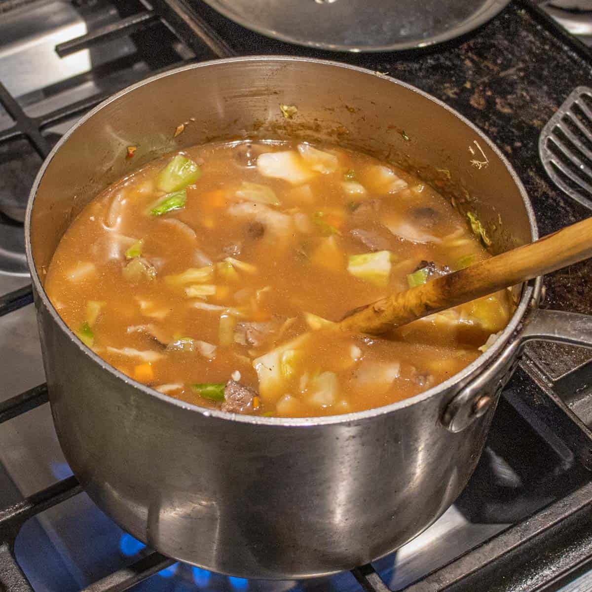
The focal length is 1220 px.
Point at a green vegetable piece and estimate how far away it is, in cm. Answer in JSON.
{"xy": [372, 267], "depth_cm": 60.3}
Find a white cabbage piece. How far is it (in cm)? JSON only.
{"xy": [274, 368], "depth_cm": 55.2}
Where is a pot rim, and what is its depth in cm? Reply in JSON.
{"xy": [287, 421], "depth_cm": 43.8}
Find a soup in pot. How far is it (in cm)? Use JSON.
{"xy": [269, 280], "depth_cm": 59.6}
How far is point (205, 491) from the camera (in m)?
0.470
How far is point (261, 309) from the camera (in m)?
0.581
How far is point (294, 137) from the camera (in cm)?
66.7
